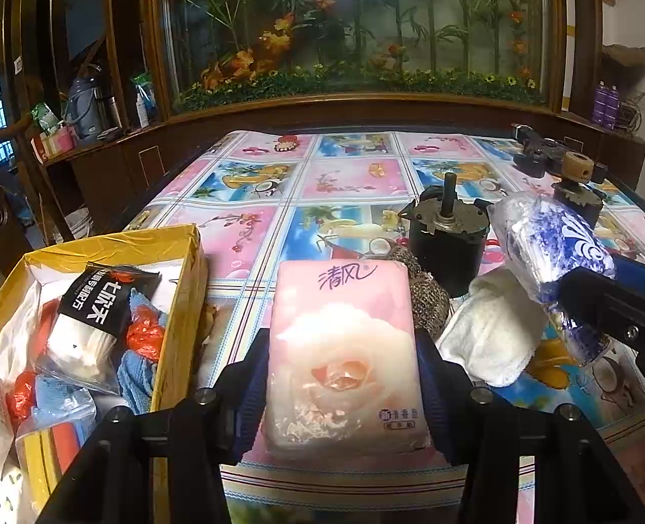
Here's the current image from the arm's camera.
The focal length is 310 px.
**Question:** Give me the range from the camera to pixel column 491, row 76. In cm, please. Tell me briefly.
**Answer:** In this image, the depth of pixel column 491, row 76 is roughly 105.2 cm.

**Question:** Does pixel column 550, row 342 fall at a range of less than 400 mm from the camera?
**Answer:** yes

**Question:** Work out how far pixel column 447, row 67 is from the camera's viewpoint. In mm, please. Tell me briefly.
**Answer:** From the lens, pixel column 447, row 67 is about 1071 mm away.

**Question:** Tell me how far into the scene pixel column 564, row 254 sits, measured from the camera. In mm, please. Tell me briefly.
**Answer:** Measured from the camera, pixel column 564, row 254 is 98 mm away.

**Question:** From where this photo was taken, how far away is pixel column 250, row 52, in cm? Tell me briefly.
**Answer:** From where the picture was taken, pixel column 250, row 52 is about 107.7 cm away.

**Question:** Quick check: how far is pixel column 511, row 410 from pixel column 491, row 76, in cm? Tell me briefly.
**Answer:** distance from pixel column 511, row 410 to pixel column 491, row 76 is roughly 149.0 cm

